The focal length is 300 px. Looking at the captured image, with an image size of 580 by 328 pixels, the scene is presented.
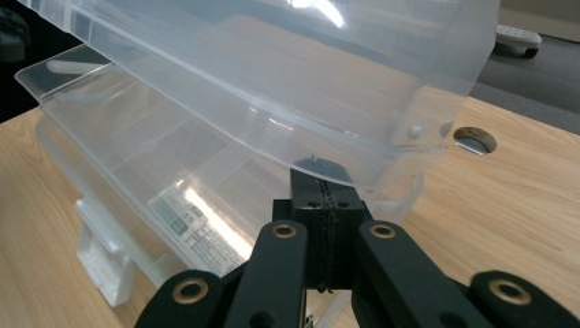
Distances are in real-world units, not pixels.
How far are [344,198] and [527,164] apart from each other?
1.187ft

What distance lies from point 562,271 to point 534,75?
1545 mm

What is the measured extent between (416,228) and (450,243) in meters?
0.033

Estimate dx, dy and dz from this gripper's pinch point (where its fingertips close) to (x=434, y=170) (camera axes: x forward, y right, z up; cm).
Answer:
(23.1, 15.9, -0.1)

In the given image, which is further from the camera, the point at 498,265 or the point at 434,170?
the point at 434,170

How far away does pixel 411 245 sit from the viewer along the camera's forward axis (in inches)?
2.71

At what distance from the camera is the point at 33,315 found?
26.0 centimetres

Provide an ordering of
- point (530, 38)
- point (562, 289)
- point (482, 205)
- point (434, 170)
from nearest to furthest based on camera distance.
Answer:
point (562, 289) < point (482, 205) < point (434, 170) < point (530, 38)

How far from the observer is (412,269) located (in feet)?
0.198

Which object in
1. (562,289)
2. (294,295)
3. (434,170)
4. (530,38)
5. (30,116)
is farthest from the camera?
(530,38)

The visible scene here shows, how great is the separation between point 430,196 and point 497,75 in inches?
57.42

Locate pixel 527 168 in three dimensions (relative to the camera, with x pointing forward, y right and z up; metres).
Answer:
(0.338, 0.273, -0.006)

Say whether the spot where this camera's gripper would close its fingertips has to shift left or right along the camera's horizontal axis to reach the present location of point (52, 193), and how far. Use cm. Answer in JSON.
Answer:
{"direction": "left", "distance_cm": 29.1}

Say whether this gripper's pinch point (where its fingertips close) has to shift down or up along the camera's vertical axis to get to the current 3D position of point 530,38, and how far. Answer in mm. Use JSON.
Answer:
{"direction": "up", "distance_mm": 621}

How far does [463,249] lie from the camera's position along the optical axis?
0.279 m

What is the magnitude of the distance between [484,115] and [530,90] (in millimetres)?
1261

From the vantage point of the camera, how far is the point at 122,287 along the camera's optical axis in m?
0.215

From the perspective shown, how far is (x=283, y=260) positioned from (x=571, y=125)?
62.43 inches

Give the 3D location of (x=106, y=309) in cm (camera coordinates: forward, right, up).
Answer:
(26.1, -16.2, -12.9)

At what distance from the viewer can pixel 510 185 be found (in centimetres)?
32.4

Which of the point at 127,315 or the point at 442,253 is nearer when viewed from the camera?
the point at 127,315

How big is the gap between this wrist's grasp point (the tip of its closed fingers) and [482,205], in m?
0.279

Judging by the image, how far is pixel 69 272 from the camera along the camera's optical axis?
0.285 meters

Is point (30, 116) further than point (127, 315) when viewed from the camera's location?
Yes

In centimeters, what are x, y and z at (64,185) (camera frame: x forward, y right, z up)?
(35.9, -27.3, -2.6)

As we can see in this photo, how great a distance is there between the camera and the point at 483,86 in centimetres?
136.9

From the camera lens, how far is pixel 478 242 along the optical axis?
283 mm
